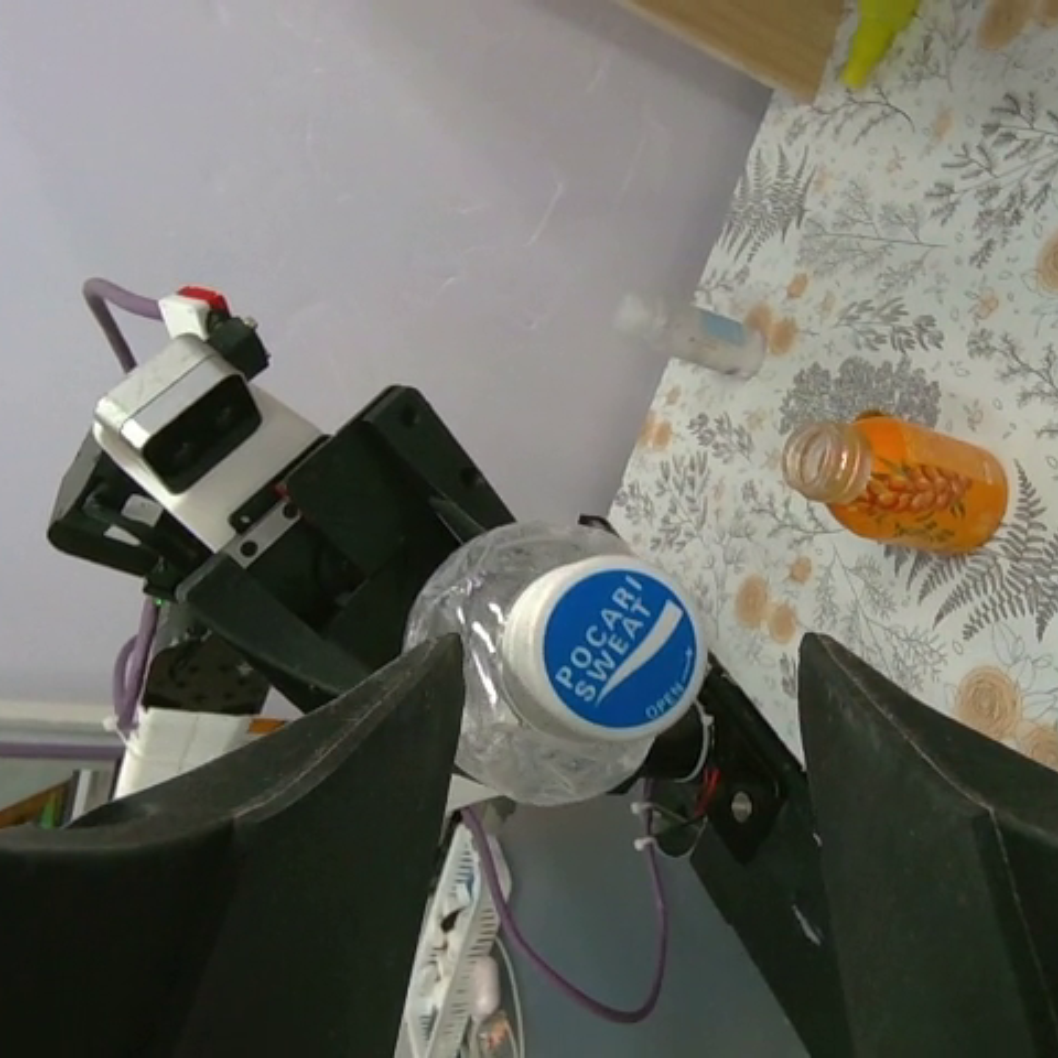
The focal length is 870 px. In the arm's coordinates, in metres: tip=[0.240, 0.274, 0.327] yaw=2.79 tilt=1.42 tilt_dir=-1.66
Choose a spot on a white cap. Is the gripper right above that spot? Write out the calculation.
White cap: pixel (605, 640)
Going straight down, the gripper lands at: (629, 650)
Offset right in the image ≈ 0.011 m (measured in the arm's xy plane; from this camera angle, the point appears left of the landing spot)
Offset up in the image ≈ -0.002 m
Image right, in the arm's axes = (cos(yaw), sin(yaw)) = (cos(2.79), sin(2.79)) = (-0.939, 0.344)
Image up, in the arm's axes = (-sin(yaw), cos(yaw)) = (-0.344, -0.939)
Move = offset right × image right + offset up × image up = 0.011 × (-0.939, 0.344) + (-0.002) × (-0.344, -0.939) = (-0.010, 0.006) m
Goal = tip + move = (0.240, 0.274) + (-0.010, 0.006) = (0.230, 0.280) m
Distance to move = √((-0.010)² + 0.006²) = 0.012 m
Lined up (within 0.02 m)? 0.012 < 0.02, so yes
